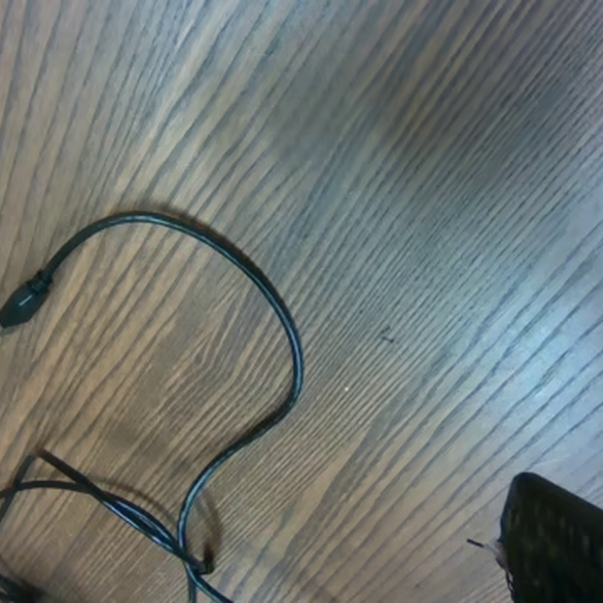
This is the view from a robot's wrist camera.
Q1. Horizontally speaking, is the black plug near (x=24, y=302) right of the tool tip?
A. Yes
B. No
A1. B

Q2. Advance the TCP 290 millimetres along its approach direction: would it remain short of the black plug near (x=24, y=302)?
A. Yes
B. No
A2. B

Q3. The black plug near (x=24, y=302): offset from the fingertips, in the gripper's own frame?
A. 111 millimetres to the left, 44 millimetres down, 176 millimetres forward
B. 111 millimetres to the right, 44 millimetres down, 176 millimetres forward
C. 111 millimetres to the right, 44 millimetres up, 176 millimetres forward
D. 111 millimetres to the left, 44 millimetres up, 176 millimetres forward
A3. A

